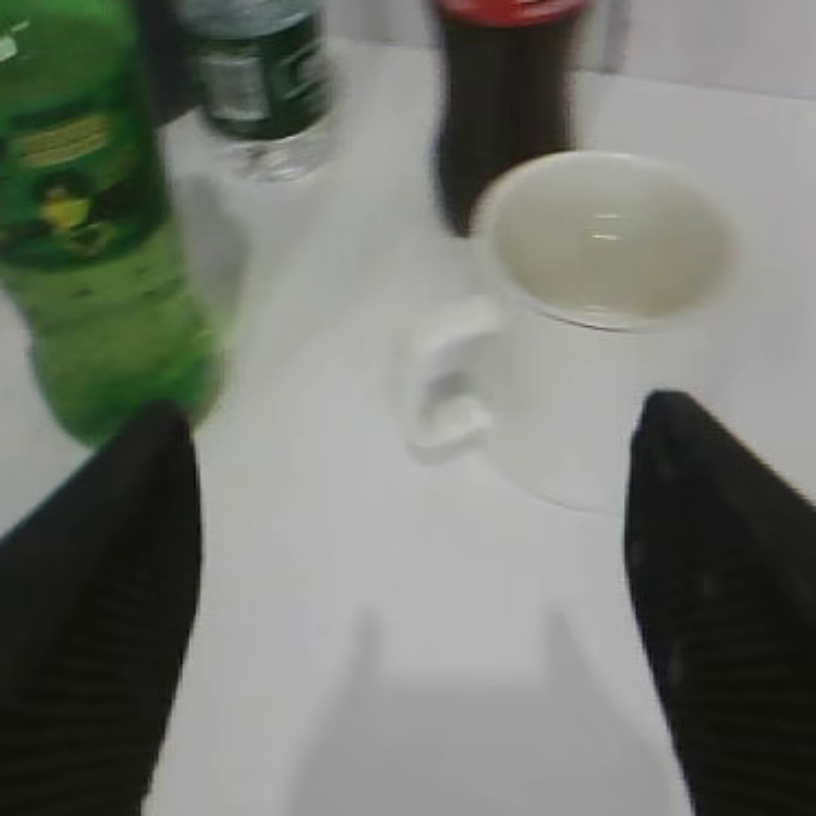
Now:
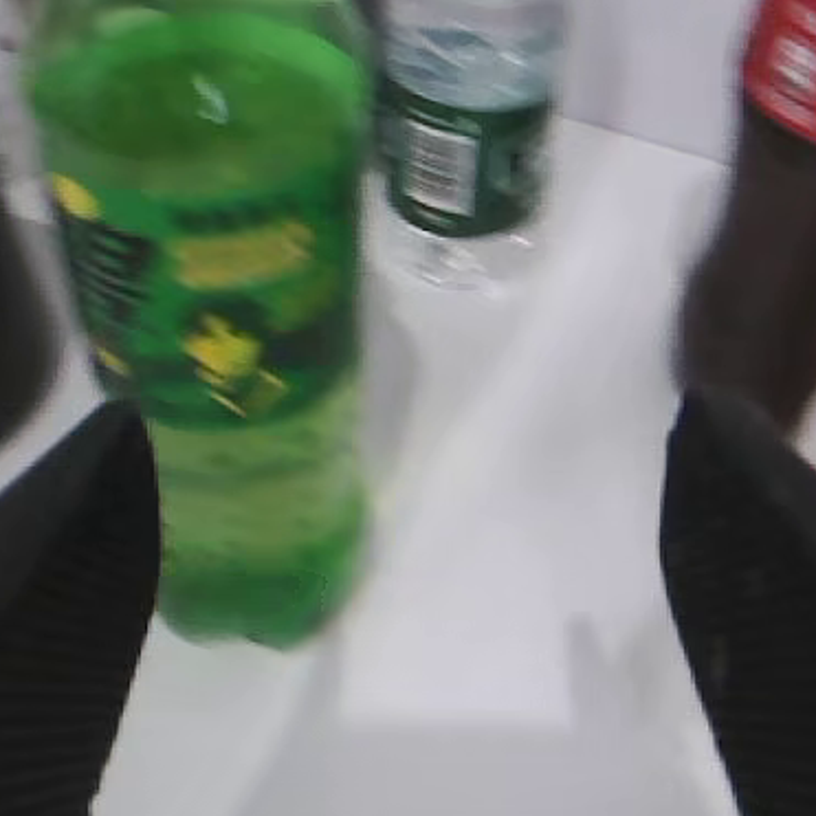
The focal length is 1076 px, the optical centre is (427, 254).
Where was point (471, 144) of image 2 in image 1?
[255, 63]
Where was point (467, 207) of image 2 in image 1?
[263, 112]
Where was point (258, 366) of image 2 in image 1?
[90, 216]
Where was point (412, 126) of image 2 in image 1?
[209, 61]
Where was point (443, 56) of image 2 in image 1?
[219, 0]
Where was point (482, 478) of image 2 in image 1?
[299, 309]
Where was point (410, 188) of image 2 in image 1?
[219, 109]
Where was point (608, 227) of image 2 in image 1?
[386, 118]
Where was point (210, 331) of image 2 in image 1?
[53, 198]
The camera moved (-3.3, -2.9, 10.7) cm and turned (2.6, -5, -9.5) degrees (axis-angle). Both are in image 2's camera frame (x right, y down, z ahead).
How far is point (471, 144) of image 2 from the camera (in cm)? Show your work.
In image 1: (255, 63)
Lens distortion: small
Corrected for the turn = (255, 63) rotated by (-2.6, 5, 9.5) degrees = (380, 97)
Shift in x = 380 - 471 = -91 px
Pixels from centre = 380 - 427 = -47 px
Depth = (focal length * move right - pixels from centre * move ahead) / shift = (1076 * (-3.3) - (-47) * 10.7) / (-91) = (-3550.8 - (-502.9)) / (-91) = -3047.9 / (-91) = 33.5 cm
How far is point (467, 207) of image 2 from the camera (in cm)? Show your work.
In image 1: (263, 112)
Lens distortion: small
Corrected for the turn = (263, 112) rotated by (-2.6, 5, 9.5) degrees = (379, 145)
Shift in x = 379 - 467 = -88 px
Pixels from centre = 379 - 427 = -48 px
Depth = (focal length * move right - pixels from centre * move ahead) / shift = (1076 * (-3.3) - (-48) * 10.7) / (-88) = (-3550.8 - (-513.6)) / (-88) = -3037.2 / (-88) = 34.5 cm
